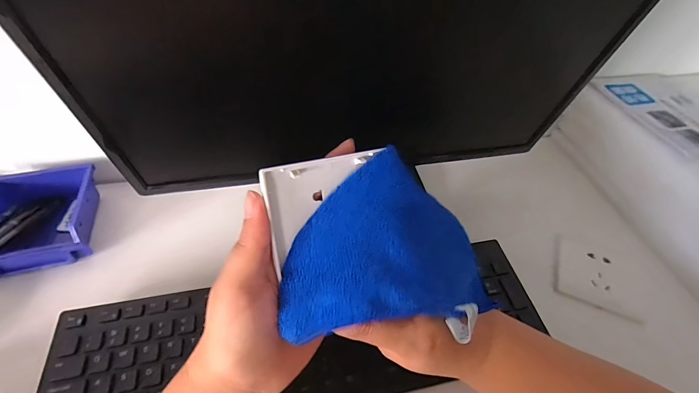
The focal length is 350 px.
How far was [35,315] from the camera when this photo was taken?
34.3cm

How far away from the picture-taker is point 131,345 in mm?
302

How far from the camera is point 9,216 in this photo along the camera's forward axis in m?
0.386

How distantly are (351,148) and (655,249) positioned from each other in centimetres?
40.9

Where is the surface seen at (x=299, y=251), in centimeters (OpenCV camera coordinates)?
(-3.0, 3.3, 21.1)

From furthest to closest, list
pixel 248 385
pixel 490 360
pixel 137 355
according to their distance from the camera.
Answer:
pixel 137 355 > pixel 490 360 > pixel 248 385

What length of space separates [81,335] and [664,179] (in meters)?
0.619

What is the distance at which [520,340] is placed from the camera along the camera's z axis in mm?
259

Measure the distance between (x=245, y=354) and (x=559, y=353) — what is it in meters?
0.225

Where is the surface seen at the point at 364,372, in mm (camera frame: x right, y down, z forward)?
(13, 150, 298)

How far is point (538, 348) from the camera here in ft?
0.844

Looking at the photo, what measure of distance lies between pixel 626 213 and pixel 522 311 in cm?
22.1

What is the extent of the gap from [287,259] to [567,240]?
0.361 meters

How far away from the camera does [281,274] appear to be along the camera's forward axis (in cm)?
21.0

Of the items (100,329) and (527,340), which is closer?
(527,340)

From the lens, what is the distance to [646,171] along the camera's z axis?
1.358ft

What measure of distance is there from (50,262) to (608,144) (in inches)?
26.36

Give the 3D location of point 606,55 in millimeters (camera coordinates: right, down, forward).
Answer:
(220, -120, 299)

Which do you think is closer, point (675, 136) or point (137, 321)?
point (137, 321)

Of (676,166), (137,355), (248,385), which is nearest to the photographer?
(248,385)

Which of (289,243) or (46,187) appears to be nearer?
(289,243)

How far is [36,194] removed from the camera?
0.408m

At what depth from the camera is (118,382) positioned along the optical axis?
0.282 metres
